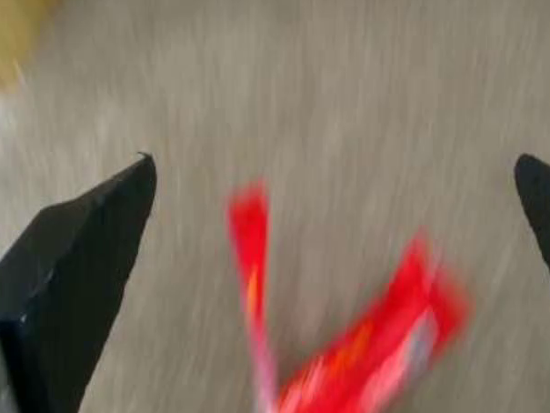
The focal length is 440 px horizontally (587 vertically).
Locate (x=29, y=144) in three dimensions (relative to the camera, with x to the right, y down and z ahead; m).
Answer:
(-0.253, -0.049, 0.467)

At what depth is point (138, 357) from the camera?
1.132 feet

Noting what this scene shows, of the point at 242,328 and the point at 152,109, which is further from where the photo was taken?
the point at 152,109

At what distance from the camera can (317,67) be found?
1.370 feet

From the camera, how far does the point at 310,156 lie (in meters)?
0.381

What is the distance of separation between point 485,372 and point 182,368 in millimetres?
213

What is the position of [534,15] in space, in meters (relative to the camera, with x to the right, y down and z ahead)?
(0.239, -0.131, 0.382)

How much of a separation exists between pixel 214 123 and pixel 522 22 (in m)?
0.295

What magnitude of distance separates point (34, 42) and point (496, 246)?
0.529m

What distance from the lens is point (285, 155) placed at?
0.388 meters

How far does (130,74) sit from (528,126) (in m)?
0.388

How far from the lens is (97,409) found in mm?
337

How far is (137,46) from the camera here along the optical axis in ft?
1.600

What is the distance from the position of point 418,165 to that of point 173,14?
1.003 ft

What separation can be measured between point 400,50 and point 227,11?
0.192 meters

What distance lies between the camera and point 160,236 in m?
0.384

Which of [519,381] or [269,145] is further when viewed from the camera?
[269,145]

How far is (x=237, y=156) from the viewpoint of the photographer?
0.399 m

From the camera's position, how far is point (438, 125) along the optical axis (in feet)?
1.190

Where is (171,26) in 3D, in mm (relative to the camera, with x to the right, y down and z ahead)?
(-115, -150, 489)
